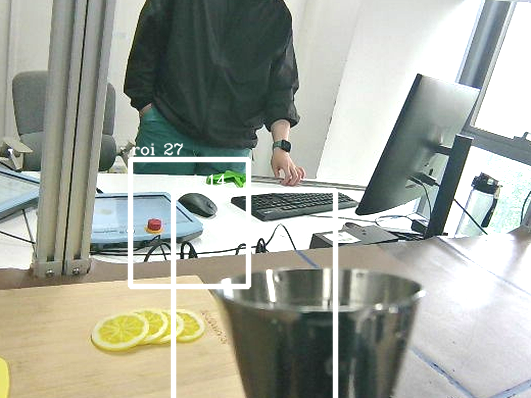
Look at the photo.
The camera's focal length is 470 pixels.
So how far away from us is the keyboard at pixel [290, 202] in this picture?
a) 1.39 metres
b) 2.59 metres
a

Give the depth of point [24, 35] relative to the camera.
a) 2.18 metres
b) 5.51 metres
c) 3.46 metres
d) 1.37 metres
a

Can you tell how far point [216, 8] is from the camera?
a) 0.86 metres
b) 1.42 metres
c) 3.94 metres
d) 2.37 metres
b

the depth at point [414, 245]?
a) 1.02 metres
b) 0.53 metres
a

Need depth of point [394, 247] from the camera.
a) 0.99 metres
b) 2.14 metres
a

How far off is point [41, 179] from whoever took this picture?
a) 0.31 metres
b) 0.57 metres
b

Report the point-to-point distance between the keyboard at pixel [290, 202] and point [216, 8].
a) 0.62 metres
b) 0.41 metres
a

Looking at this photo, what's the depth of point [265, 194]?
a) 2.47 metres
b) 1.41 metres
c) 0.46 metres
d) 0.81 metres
b

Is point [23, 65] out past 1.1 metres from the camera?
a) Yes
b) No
a

